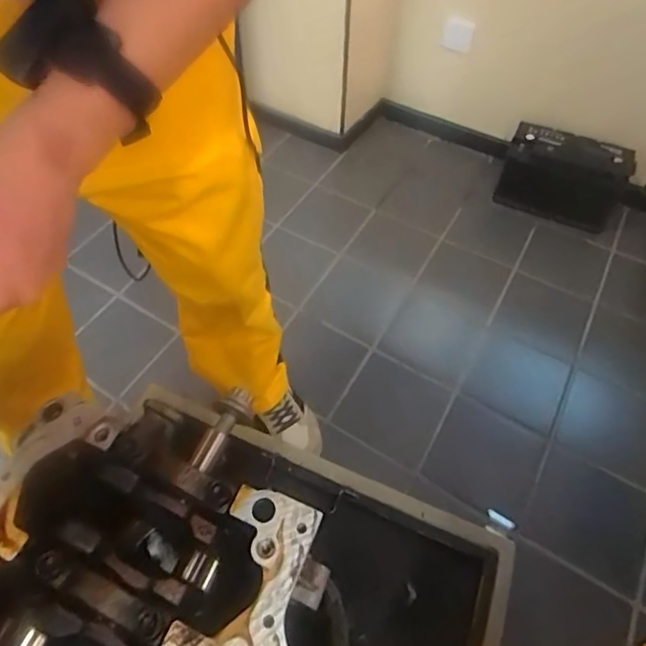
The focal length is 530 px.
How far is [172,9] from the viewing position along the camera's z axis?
0.946 feet

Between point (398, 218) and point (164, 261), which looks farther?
point (398, 218)

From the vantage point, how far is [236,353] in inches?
36.51

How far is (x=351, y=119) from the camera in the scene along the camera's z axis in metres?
1.629

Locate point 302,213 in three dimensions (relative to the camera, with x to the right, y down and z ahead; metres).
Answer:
(-0.058, -0.321, 1.486)

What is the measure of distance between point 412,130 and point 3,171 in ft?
5.087

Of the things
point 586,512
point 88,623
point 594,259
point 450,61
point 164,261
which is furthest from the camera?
point 450,61

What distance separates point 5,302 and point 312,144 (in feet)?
4.750

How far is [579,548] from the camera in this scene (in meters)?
1.015

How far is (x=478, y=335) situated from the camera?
51.79 inches

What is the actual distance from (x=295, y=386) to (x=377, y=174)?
0.736 metres

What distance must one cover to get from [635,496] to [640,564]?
0.395 feet

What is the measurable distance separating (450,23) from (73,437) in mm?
1562

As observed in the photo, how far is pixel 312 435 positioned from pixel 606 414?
2.103 ft

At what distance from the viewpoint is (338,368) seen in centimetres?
123.5

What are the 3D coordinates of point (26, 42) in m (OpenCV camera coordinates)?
(-0.191, -0.181, 0.314)

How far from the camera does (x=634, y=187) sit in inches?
55.30

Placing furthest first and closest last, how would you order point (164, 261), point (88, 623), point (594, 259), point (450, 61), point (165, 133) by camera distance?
point (450, 61) > point (594, 259) > point (164, 261) > point (165, 133) > point (88, 623)

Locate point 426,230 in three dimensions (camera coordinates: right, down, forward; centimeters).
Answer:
(29.0, -26.4, 145.7)

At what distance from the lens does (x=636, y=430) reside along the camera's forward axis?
3.769ft

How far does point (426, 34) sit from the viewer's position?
4.957 ft

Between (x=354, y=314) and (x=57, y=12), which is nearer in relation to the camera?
(x=57, y=12)

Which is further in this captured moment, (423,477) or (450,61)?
(450,61)
